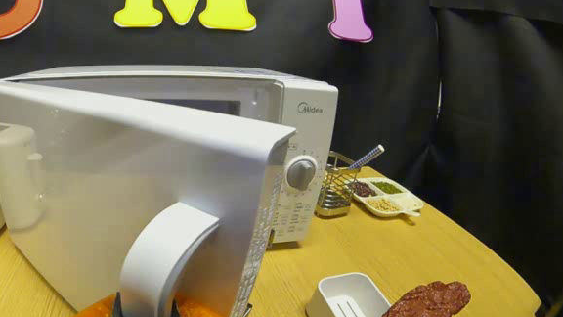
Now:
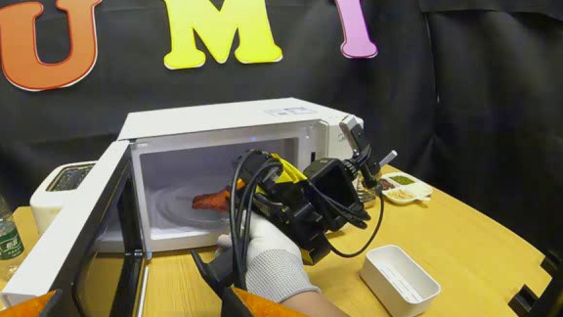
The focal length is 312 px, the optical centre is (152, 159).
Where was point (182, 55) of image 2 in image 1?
[136, 12]
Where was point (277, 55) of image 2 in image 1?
[249, 23]
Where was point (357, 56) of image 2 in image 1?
[347, 38]
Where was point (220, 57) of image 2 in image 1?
[180, 18]
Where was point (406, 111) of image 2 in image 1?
[400, 111]
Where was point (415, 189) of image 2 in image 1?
[402, 200]
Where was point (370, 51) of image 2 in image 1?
[364, 35]
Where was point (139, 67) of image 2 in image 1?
[87, 22]
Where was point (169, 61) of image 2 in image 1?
[120, 17]
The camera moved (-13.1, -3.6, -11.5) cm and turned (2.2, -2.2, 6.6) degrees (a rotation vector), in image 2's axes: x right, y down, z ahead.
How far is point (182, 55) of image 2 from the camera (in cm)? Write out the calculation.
Same point in image 1: (136, 12)
Lens distortion: too large to triangulate
Depth by eye ≈ 77.5 cm
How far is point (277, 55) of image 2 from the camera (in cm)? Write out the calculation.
Same point in image 1: (249, 23)
Lens distortion: too large to triangulate
Depth by eye ≈ 78.6 cm
